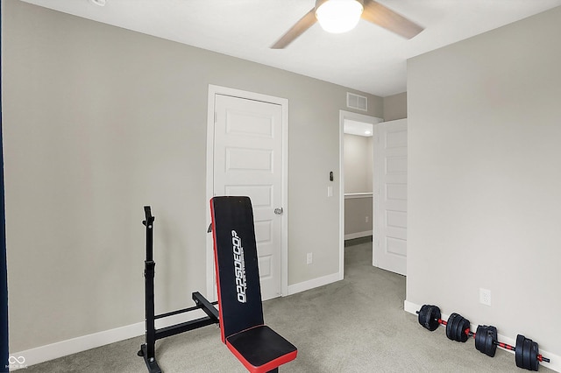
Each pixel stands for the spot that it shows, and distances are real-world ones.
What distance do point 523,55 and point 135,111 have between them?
312cm

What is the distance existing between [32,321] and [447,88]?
12.6ft

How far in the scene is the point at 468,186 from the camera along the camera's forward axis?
275 cm

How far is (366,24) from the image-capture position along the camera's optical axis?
2514mm

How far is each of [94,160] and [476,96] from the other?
3.20 meters

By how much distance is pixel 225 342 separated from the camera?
2.03 m

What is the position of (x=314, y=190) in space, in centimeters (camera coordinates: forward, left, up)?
(381, -41, -5)

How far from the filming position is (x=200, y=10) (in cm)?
233

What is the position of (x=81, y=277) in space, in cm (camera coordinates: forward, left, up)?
(243, 154, -70)

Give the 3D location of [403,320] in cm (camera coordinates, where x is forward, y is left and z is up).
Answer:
(296, -116, -127)

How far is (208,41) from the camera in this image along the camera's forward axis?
9.26 feet

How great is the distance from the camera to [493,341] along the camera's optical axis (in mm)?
2348

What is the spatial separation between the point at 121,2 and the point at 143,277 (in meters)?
2.13

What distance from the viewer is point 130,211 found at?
2.62 meters

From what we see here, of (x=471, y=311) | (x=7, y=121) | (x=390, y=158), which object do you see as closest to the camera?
(x=7, y=121)

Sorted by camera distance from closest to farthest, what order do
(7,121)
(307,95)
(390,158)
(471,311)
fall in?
(7,121), (471,311), (307,95), (390,158)

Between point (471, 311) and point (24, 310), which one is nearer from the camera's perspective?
point (24, 310)

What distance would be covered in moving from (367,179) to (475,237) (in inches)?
192

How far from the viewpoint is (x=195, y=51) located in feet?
9.61

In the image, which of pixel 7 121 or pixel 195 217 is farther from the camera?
pixel 195 217

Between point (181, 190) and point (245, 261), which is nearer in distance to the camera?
point (245, 261)

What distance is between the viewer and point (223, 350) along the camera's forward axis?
2445 mm

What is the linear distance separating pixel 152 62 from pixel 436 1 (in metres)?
2.26
